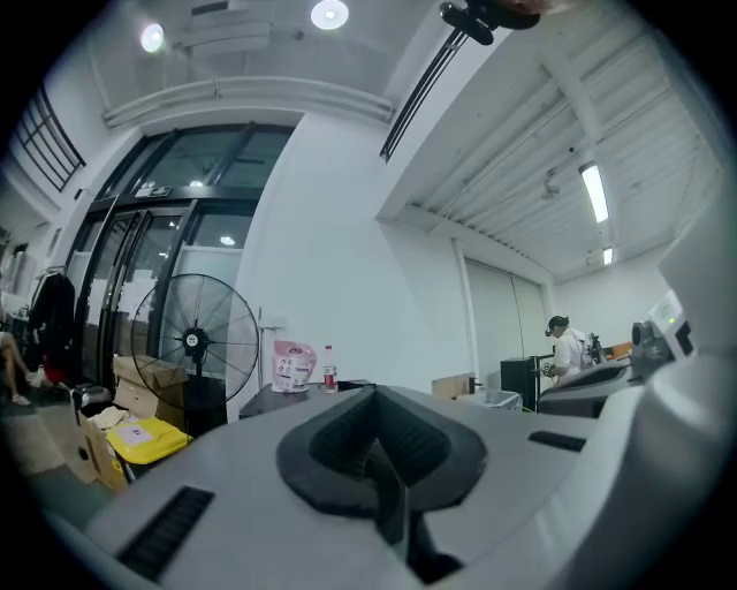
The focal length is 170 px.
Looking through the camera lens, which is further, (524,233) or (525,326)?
(525,326)

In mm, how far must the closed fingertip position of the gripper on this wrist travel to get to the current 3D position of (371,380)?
1352

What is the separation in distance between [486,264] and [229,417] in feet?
12.013

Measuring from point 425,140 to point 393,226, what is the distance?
0.951 metres

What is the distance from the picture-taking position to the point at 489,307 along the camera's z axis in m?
2.336

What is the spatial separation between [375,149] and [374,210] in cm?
132.6

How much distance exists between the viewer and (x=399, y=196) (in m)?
1.431

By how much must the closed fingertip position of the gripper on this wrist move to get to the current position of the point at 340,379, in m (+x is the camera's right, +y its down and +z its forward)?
(-0.237, 0.574, 1.124)

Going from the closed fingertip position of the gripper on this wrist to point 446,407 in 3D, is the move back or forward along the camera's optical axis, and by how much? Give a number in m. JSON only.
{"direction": "back", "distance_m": 0.032}

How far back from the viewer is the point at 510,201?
1580mm

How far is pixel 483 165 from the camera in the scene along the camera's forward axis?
4.052 ft

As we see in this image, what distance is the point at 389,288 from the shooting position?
158.0cm

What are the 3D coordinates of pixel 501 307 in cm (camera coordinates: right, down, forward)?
(217.0, 16.3, 247.5)

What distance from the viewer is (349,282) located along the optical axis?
145.4 centimetres

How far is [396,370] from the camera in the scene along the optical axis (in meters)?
1.407

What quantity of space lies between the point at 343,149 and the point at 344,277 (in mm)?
1868

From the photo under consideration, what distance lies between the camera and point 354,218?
164.2cm

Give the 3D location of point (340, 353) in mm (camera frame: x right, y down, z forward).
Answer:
(-231, 431, 1285)

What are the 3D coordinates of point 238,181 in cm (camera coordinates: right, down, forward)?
(-173.3, -153.0, 170.9)

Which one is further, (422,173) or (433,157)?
(422,173)

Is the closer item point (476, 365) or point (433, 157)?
point (433, 157)

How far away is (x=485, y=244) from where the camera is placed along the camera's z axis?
2343 mm

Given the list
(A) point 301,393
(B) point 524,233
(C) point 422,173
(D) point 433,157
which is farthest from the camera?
(B) point 524,233

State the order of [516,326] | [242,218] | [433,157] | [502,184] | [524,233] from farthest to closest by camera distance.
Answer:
1. [516,326]
2. [524,233]
3. [242,218]
4. [502,184]
5. [433,157]

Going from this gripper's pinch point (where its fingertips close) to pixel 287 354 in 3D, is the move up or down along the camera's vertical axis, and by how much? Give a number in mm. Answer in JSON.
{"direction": "down", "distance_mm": 221}

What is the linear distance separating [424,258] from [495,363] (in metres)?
1.876

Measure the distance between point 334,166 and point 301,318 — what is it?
5.853 ft
